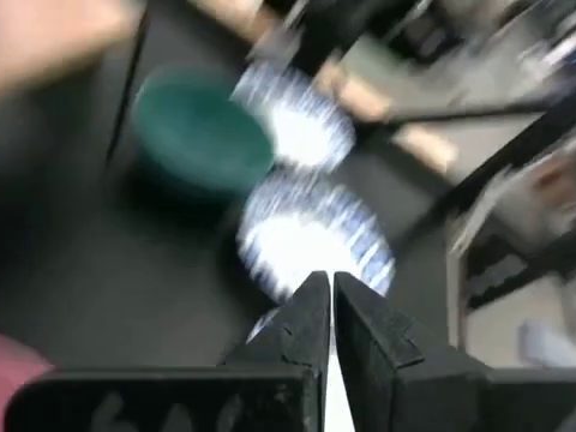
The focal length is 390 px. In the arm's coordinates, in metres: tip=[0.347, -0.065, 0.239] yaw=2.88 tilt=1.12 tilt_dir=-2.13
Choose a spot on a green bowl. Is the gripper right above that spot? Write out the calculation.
Green bowl: pixel (205, 142)
Spot straight below the gripper: below the picture
Gap right in the picture ≈ 0.002 m
Gap up in the picture ≈ 0.307 m
Picture right, in the arm's axes = (cos(yaw), sin(yaw)) = (cos(2.88), sin(2.88)) = (-0.966, 0.259)
Picture up, in the arm's axes = (-sin(yaw), cos(yaw)) = (-0.259, -0.966)
Move = gap right · picture right + gap up · picture up = 0.002 · (-0.966, 0.259) + 0.307 · (-0.259, -0.966) = (-0.081, -0.296) m
Goal = tip + move = (0.347, -0.065) + (-0.081, -0.296) = (0.266, -0.361) m
Length of the move = √((-0.081)² + (-0.296)²) = 0.307 m
Lined up (within 0.02 m)? 0.307 ≥ 0.02, so no
